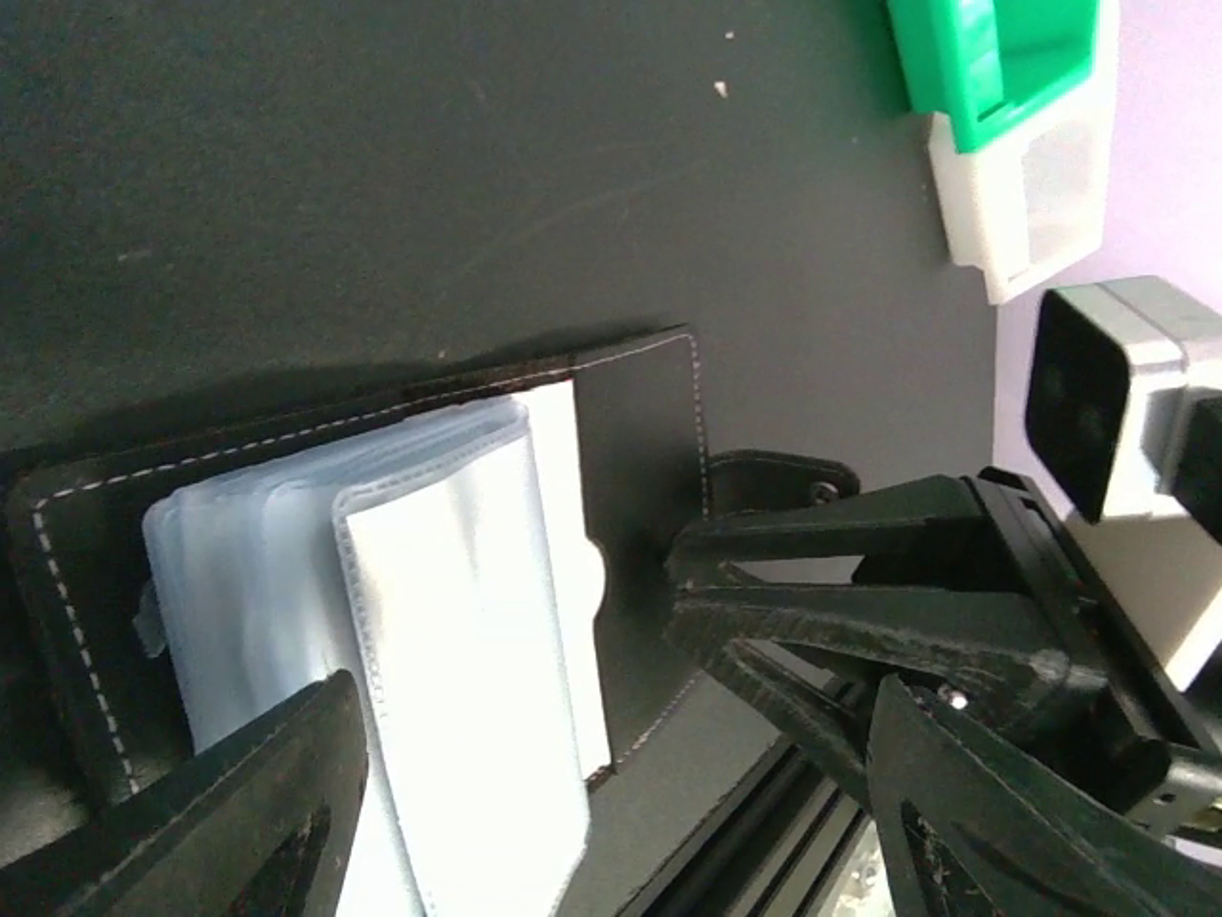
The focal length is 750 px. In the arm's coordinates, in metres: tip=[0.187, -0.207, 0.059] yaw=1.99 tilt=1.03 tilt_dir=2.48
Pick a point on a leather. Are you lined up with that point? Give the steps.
Leather: at (73, 514)
Spot straight below the gripper: (437, 675)
Gap right in the picture ≈ -0.042 m
Gap up in the picture ≈ 0.027 m
Picture right, in the arm's axes = (cos(yaw), sin(yaw)) = (cos(1.99), sin(1.99)) = (-0.407, 0.913)
Picture up, in the arm's axes = (-sin(yaw), cos(yaw)) = (-0.913, -0.407)
Move = gap right × picture right + gap up × picture up = -0.042 × (-0.407, 0.913) + 0.027 × (-0.913, -0.407) = (-0.008, -0.049) m
New position = tip + move = (0.187, -0.207) + (-0.008, -0.049) = (0.179, -0.256) m
Length of the move = √((-0.008)² + (-0.049)²) = 0.050 m
Lined up (within 0.02 m)? 0.050 ≥ 0.02, so no
